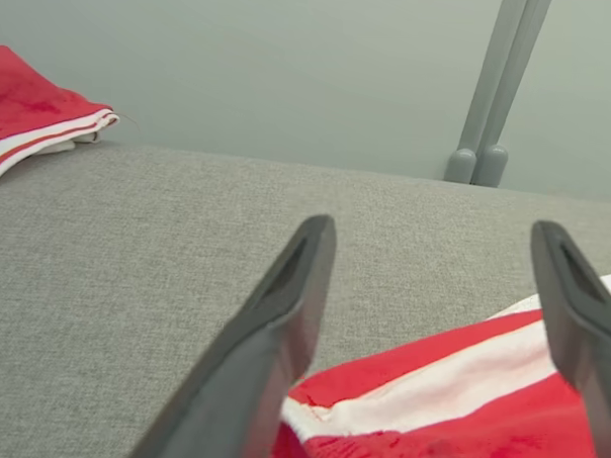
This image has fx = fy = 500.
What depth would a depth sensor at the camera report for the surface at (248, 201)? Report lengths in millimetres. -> ~313 millimeters
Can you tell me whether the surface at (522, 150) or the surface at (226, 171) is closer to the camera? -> the surface at (226, 171)
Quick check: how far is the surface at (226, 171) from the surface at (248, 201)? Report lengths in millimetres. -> ~44 millimeters
